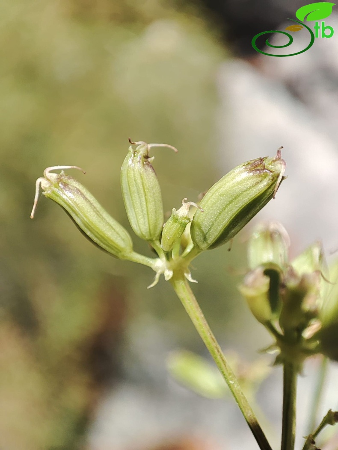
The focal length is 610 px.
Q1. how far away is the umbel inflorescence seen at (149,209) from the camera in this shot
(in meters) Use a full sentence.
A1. The distance between the lens and the umbel inflorescence seen at (149,209) is 0.036 m.

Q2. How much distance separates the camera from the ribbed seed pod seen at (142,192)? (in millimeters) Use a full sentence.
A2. The camera is separated from the ribbed seed pod seen at (142,192) by 36 mm.

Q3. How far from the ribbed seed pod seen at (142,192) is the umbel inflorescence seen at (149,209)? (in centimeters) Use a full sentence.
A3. The vector from the umbel inflorescence seen at (149,209) to the ribbed seed pod seen at (142,192) has a length of 0.1 cm.

